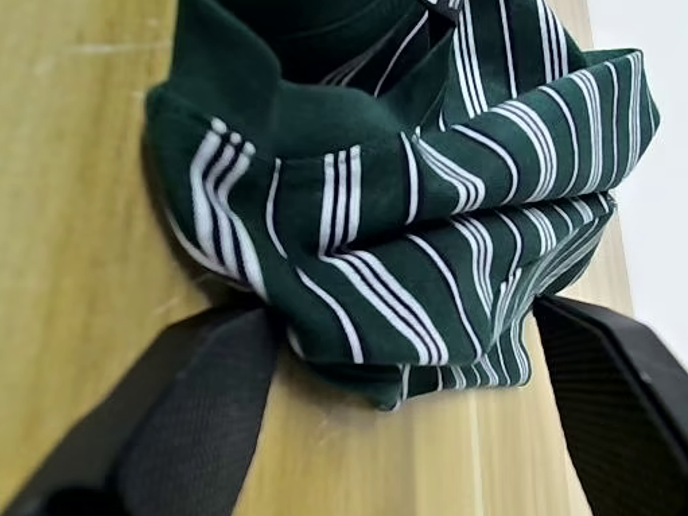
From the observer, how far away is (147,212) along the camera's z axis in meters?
0.09

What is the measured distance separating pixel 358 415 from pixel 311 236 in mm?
75

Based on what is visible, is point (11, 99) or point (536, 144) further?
point (536, 144)

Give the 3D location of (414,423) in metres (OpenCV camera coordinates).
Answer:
(0.030, 0.070, 0.168)

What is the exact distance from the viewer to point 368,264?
0.10m

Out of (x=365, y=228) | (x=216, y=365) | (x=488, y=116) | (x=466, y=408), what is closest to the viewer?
(x=216, y=365)

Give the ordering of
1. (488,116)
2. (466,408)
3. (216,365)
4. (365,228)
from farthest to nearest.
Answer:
(466,408)
(488,116)
(365,228)
(216,365)

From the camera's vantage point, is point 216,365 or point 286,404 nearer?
point 216,365

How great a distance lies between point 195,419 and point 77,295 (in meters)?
0.04

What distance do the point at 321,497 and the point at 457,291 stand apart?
74 mm

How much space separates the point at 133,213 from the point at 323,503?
3.77 inches

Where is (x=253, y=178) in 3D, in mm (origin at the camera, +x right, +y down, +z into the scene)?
(-20, -17, 92)

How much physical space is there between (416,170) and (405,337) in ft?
0.14

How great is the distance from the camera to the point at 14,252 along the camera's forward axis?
84 millimetres

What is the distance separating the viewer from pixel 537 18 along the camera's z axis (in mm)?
177

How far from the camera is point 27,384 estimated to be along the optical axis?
82 mm

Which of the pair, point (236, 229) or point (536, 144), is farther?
point (536, 144)

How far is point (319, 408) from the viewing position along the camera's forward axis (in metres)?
0.12

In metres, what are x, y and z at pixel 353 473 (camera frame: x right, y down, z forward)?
(0.003, 0.072, 0.133)

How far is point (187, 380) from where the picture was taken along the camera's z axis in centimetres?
6.2

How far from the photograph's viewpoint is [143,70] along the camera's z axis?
0.10 metres

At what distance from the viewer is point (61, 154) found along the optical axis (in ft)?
0.29

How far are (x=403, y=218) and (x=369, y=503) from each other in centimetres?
10.1
